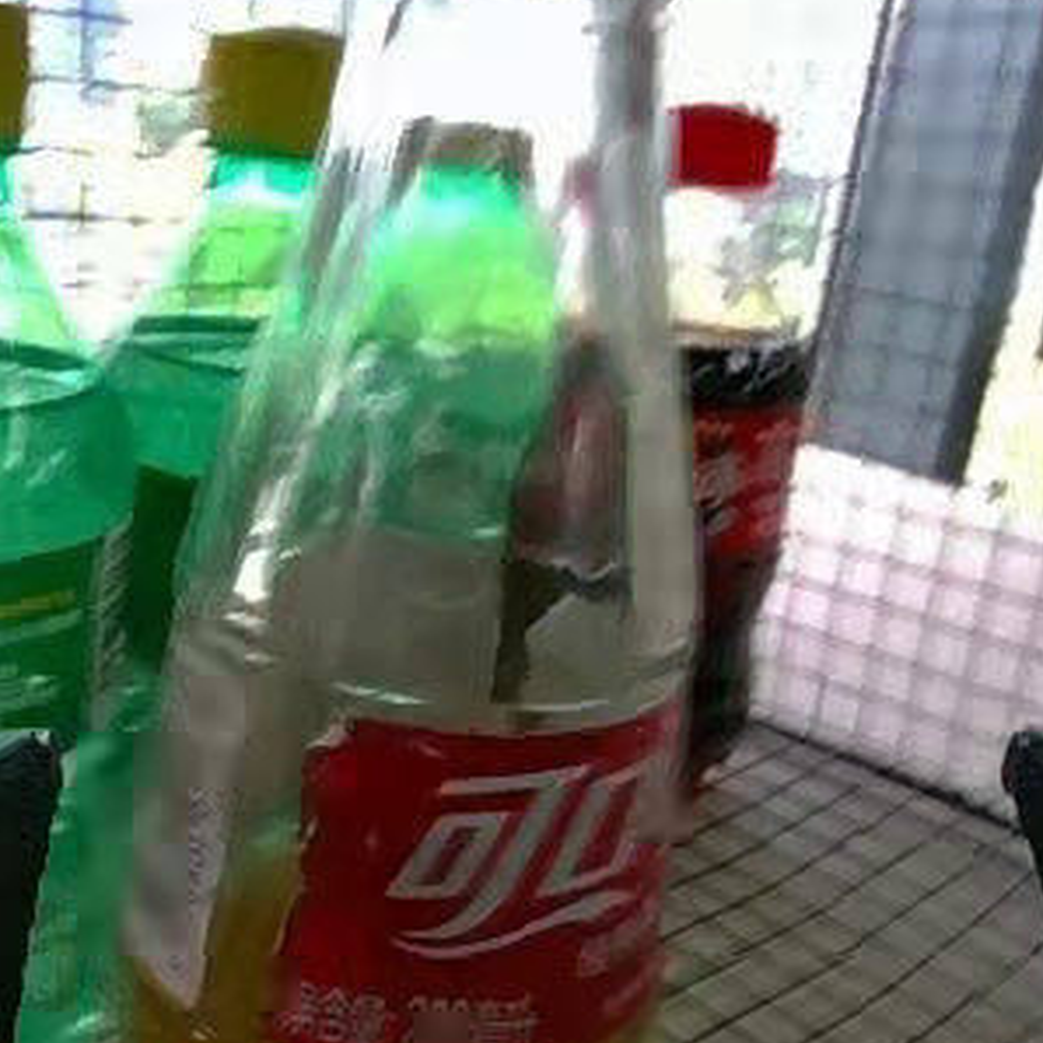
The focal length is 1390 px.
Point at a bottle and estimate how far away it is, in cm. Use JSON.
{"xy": [393, 901], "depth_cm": 12.6}
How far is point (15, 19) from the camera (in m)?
0.168
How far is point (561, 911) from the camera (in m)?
0.130
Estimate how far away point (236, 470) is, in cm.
13.3
